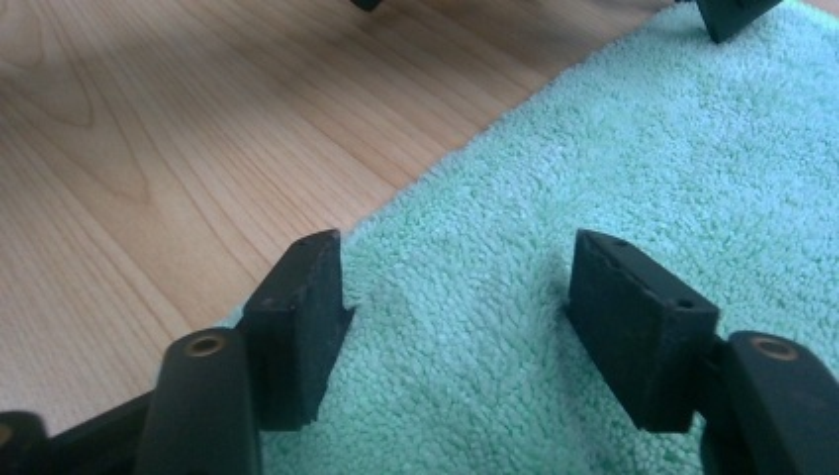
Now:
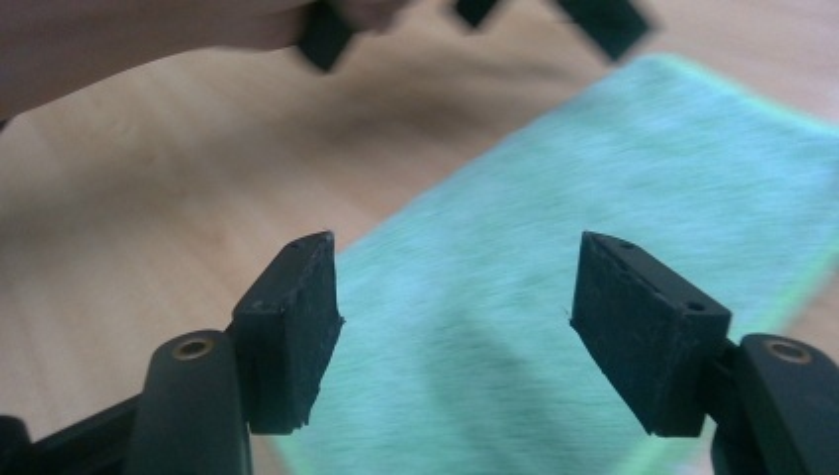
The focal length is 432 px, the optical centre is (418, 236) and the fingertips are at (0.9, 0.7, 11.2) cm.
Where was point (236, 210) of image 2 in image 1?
[174, 156]
